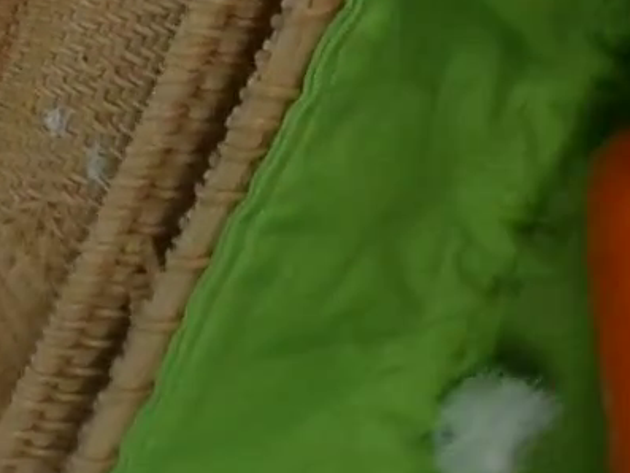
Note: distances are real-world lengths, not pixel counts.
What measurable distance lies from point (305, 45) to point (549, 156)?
60 millimetres

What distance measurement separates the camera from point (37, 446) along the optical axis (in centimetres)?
26.3

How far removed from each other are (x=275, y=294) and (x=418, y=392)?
0.155ft

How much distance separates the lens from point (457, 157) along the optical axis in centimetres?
26.5

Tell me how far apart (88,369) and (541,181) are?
0.089 metres

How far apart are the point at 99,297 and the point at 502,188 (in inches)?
2.98

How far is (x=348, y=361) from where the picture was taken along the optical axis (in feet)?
0.884

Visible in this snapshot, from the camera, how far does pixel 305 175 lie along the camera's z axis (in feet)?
0.782

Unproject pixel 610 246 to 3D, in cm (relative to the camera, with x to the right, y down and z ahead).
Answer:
(4.9, 0.2, 25.5)

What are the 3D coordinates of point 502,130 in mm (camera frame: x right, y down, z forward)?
(33, -18, 266)

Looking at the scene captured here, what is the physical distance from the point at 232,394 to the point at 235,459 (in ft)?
0.050

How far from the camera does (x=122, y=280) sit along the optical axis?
0.261m

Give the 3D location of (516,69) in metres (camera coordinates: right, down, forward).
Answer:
(0.034, -0.029, 0.262)

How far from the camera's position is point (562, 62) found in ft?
0.865

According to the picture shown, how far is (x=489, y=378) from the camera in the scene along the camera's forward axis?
28.2 cm

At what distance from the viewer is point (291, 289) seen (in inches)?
9.84

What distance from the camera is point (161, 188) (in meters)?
0.259

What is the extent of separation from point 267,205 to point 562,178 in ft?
0.202
